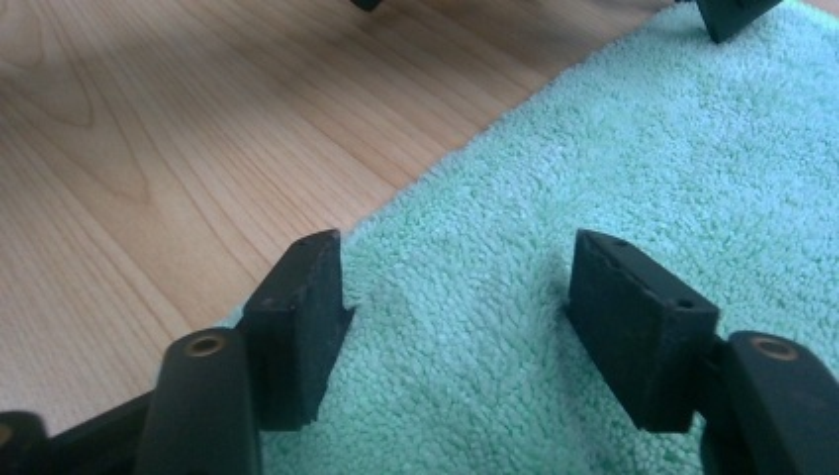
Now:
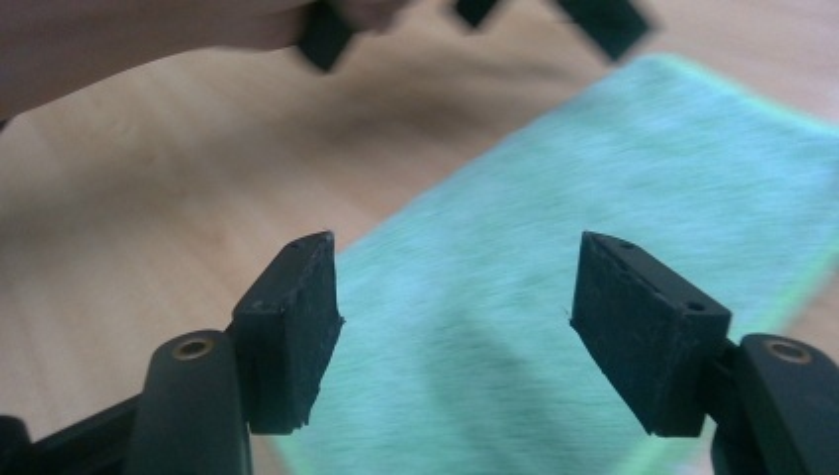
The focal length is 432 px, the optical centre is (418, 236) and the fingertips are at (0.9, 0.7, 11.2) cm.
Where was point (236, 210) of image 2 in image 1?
[174, 156]
